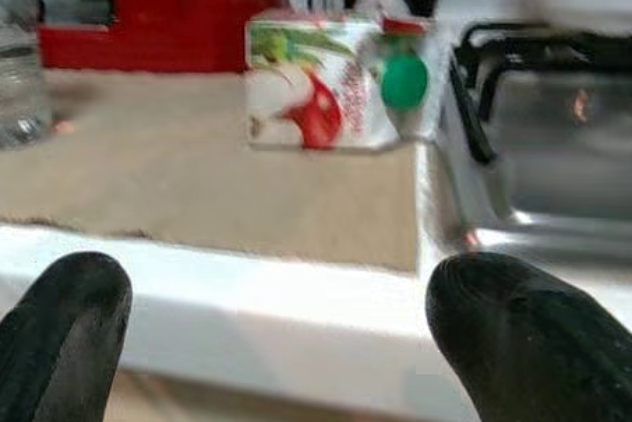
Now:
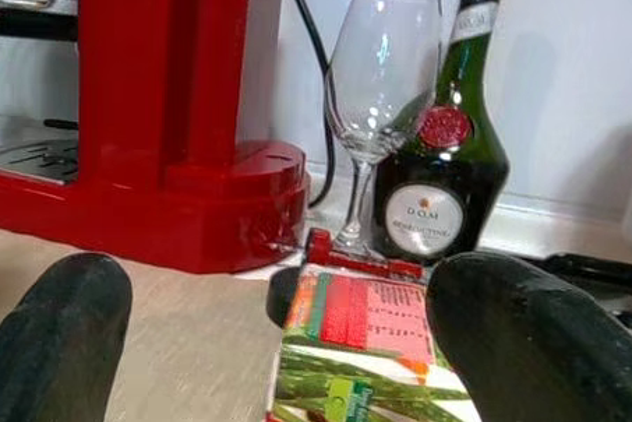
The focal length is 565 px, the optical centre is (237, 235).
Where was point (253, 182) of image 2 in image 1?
[246, 3]
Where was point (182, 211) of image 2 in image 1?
[196, 30]
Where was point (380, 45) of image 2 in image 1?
out of view
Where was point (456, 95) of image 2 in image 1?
out of view
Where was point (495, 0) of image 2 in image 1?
out of view
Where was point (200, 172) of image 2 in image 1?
out of view
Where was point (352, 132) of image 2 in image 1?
out of view
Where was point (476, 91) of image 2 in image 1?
out of view
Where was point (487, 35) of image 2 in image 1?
out of view
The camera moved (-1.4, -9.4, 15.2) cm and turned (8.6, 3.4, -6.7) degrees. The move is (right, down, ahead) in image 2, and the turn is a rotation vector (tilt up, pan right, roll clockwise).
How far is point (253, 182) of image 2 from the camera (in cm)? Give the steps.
Match in image 1: (246, 3)
Lens distortion: small
Corrected for the turn = (246, 3) rotated by (-8.6, -3.4, 6.7) degrees = (234, 98)
Parallax in y = 98 - 182 = -84 px
Pixels from centre = 98 - 235 = -137 px
Depth = (focal length * move down - pixels from centre * move ahead) / parallax = (565 * (-9.4) - (-137) * 15.2) / (-84) = (-5311 - (-2082.4)) / (-84) = -3228.6 / (-84) = 38.4 cm
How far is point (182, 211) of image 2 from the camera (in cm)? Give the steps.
Match in image 1: (196, 30)
Lens distortion: small
Corrected for the turn = (196, 30) rotated by (-8.6, -3.4, 6.7) degrees = (183, 116)
Parallax in y = 116 - 211 = -95 px
Pixels from centre = 116 - 235 = -119 px
Depth = (focal length * move down - pixels from centre * move ahead) / parallax = (565 * (-9.4) - (-119) * 15.2) / (-95) = (-5311 - (-1808.8)) / (-95) = -3502.2 / (-95) = 36.9 cm
